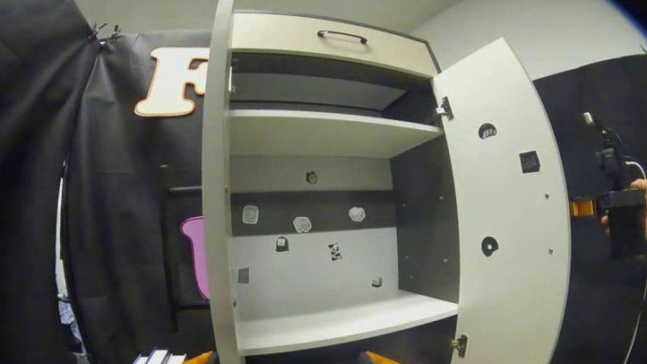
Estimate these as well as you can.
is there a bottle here nope
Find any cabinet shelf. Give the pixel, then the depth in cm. (337,324), 49.0cm
